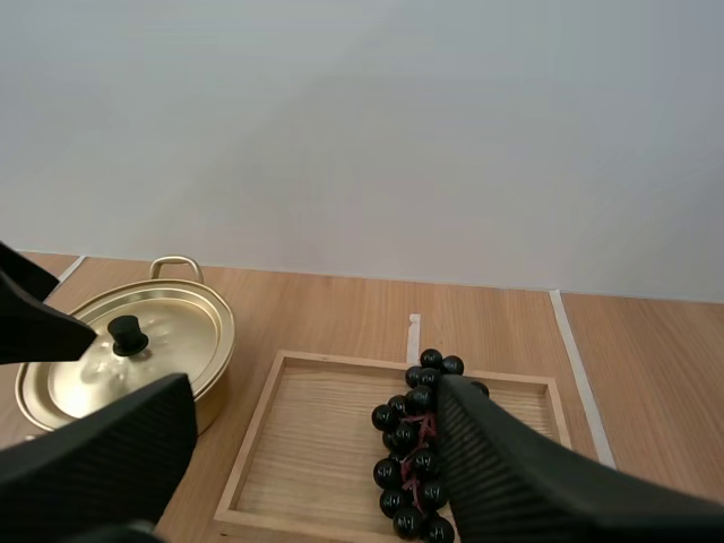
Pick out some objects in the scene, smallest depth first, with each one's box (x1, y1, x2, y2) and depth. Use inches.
1. black grape bunch: [372, 348, 464, 543], 12.1 in
2. wooden tray: [215, 352, 570, 543], 13.7 in
3. gold pot with lid: [16, 256, 235, 433], 14.8 in

